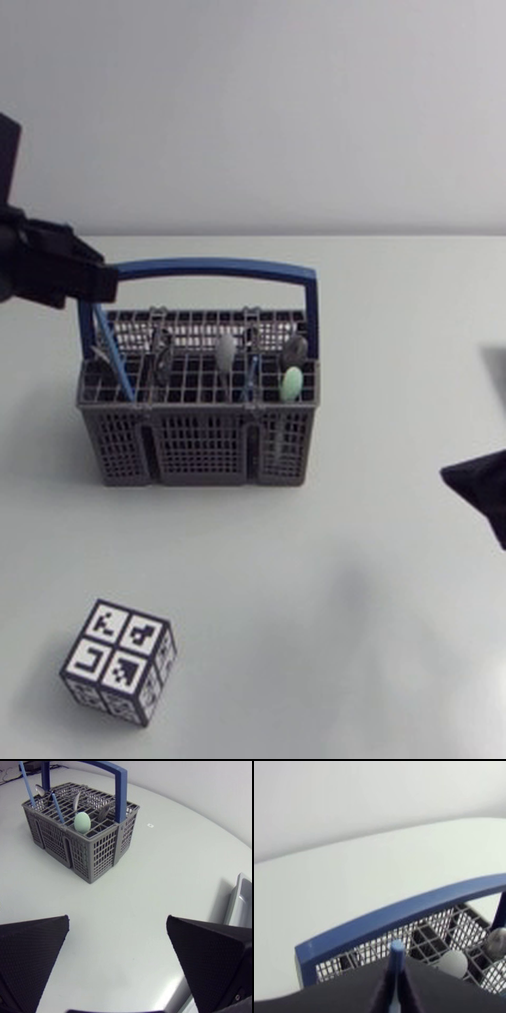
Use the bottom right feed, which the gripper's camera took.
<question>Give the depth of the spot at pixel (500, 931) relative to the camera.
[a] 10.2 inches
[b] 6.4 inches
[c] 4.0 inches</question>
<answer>a</answer>
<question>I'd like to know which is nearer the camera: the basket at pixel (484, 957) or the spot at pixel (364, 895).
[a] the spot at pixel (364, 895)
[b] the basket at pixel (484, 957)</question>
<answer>b</answer>
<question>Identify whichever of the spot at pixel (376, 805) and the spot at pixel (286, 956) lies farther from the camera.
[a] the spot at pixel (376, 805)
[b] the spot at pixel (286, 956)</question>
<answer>a</answer>
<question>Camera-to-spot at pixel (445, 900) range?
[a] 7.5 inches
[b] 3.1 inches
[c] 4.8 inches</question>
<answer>a</answer>
